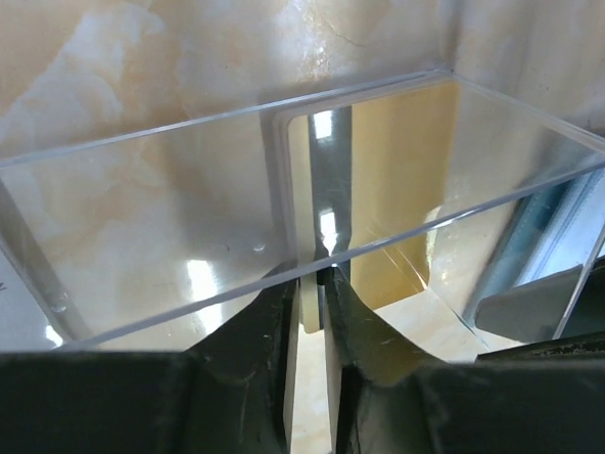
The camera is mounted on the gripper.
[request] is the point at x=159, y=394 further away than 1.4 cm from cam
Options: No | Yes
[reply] Yes
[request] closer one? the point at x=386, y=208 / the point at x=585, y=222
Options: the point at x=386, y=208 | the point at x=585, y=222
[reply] the point at x=386, y=208
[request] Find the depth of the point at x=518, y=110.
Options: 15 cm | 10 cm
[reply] 15 cm
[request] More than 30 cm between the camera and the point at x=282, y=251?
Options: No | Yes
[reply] No
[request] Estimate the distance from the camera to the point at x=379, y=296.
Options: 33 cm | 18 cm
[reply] 18 cm
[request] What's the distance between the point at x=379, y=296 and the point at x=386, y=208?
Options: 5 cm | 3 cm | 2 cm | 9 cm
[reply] 5 cm
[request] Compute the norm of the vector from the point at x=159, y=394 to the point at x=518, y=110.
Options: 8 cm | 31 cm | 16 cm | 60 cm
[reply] 16 cm
